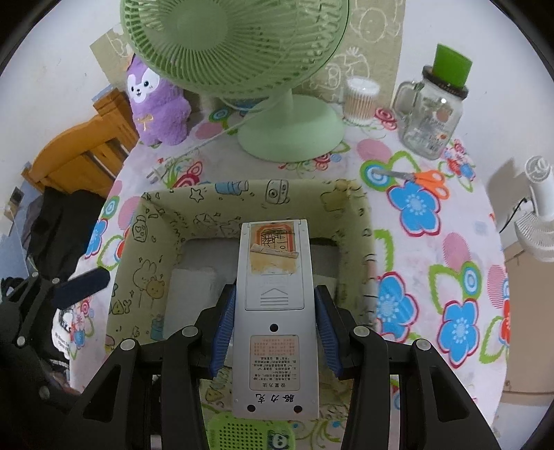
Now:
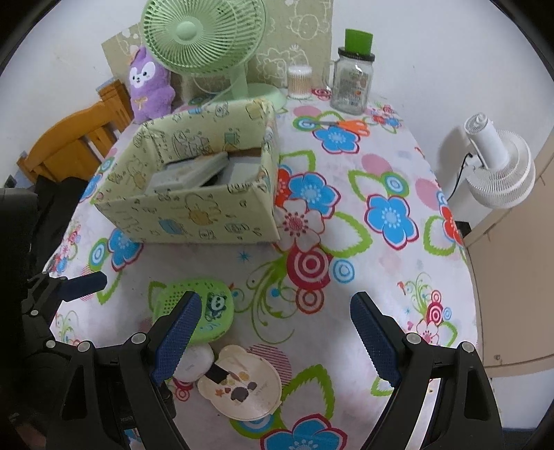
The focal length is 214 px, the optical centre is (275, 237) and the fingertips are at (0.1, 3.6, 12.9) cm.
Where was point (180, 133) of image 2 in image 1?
[206, 216]
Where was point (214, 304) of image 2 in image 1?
[276, 441]
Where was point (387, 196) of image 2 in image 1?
[462, 300]
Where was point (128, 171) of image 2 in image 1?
[137, 286]
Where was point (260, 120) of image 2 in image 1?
[340, 213]
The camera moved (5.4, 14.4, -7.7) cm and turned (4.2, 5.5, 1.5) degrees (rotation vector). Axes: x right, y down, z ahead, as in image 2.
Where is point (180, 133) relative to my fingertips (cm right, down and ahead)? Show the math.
Match in image 1: (206, 216)
Lens distortion: too large to triangulate
Depth by eye ≈ 25.5 cm
Right of the camera ≈ -13.4 cm
Down from the camera ≈ -14.7 cm
From the fingertips = (right, down, depth) - fingertips = (-13.4, -14.7, 25.5) - (0.1, 3.6, 12.9) = (-13.5, -18.3, 12.6) cm
Would closing now pinch that exact spot? no
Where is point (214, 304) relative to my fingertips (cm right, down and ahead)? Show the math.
Match in image 1: (276, 441)
Lens distortion: too large to triangulate
Depth by eye ≈ 19.8 cm
Right of the camera ≈ -6.0 cm
Down from the camera ≈ 6.6 cm
From the fingertips = (right, down, depth) - fingertips = (-6.0, 6.6, 19.8) - (0.1, 3.6, 12.9) = (-6.1, 3.0, 6.9) cm
Would closing now pinch that exact spot? no
